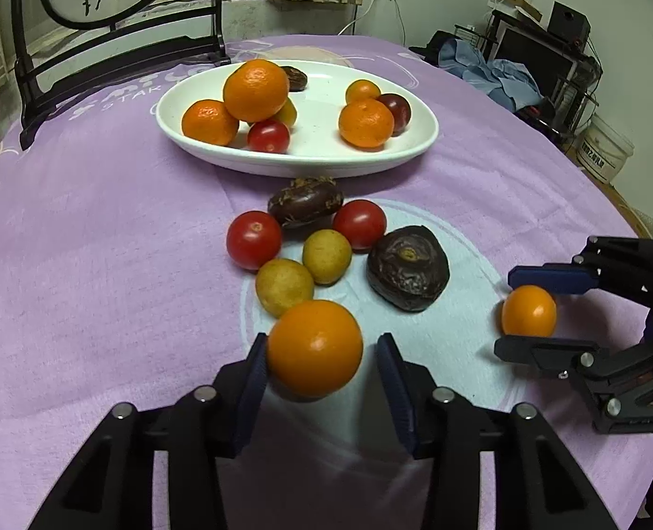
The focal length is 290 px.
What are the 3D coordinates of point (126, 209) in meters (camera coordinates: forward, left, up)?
(0.159, 0.134, 0.038)

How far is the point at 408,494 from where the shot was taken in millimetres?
87

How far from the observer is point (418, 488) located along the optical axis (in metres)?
0.09

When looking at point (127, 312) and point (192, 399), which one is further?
point (127, 312)

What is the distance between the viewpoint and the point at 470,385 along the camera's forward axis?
4.72 inches

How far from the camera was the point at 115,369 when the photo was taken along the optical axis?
101 millimetres

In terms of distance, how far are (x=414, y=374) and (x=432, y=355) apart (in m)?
0.05

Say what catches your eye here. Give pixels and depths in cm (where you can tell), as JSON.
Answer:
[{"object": "orange", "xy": [315, 348], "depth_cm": 9.3}, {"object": "purple cloth", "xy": [88, 259], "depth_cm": 13.2}, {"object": "white oval plate", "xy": [418, 148], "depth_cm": 17.8}, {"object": "white bucket", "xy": [603, 151]}, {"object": "black chair", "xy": [112, 80], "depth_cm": 28.9}]

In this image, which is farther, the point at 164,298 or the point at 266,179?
the point at 266,179

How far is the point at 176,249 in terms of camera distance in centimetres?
14.6

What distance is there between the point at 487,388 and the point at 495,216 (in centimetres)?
13.8

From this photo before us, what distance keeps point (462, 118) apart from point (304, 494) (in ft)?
1.29

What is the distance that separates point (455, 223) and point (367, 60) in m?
0.37

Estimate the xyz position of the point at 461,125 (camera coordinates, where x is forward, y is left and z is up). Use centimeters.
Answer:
(29.1, -16.3, 16.8)

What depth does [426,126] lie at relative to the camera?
0.741 feet

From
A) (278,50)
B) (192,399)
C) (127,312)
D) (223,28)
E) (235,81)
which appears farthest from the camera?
(223,28)

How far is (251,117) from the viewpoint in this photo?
0.16 meters

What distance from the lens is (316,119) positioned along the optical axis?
244 mm
